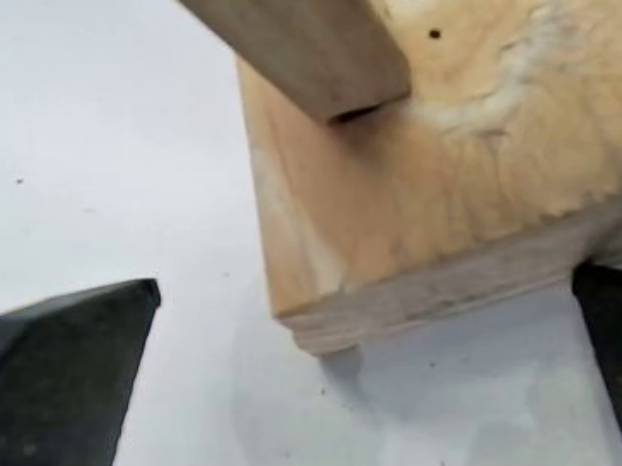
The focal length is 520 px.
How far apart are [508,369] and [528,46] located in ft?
0.202

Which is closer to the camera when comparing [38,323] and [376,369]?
[38,323]

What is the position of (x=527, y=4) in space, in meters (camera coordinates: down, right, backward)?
(-0.038, 0.036, -0.088)

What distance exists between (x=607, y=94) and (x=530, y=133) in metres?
0.012

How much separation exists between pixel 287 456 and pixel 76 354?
0.184 feet

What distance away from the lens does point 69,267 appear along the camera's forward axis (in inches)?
6.19

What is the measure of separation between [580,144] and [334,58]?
0.132 feet

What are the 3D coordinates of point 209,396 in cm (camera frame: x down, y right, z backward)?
(4.0, -2.4, -12.4)

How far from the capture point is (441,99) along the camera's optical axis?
8.6 centimetres

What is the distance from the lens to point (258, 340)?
0.411 feet

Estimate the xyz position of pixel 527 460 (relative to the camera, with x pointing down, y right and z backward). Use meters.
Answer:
(0.044, 0.041, -0.095)

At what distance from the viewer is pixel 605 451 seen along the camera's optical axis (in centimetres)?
9.1

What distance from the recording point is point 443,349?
0.109m

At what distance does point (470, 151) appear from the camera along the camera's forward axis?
8.0cm

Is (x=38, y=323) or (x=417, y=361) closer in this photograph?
(x=38, y=323)

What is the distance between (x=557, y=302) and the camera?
0.347 feet

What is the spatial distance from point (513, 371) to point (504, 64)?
0.060 m

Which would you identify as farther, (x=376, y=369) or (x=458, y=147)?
(x=376, y=369)

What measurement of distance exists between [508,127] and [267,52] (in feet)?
0.127

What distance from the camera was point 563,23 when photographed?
0.084 metres

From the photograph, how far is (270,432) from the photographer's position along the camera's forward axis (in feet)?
0.373
